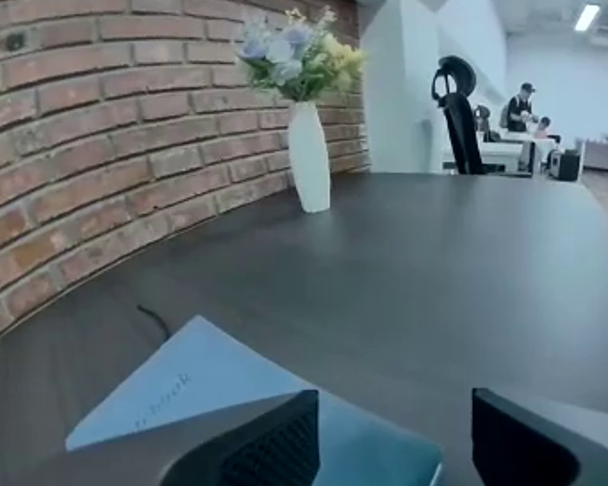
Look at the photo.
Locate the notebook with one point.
(x=166, y=385)

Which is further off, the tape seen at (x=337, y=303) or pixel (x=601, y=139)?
not found

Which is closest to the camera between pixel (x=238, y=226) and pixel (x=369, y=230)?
pixel (x=369, y=230)

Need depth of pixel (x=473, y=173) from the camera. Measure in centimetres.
~77.1 cm

